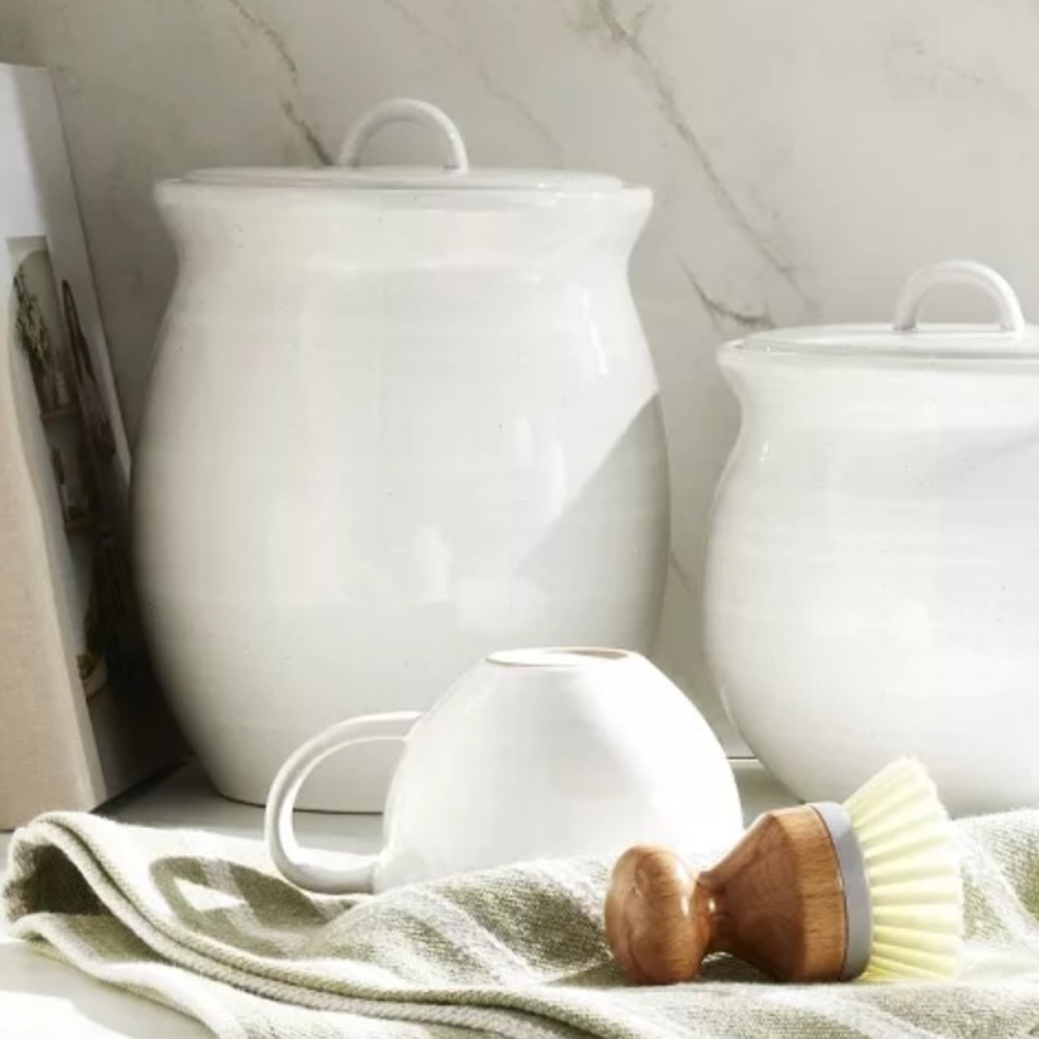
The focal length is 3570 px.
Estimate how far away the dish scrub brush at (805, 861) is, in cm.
101.3
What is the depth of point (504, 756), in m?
1.061
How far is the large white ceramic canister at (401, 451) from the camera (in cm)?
123.5
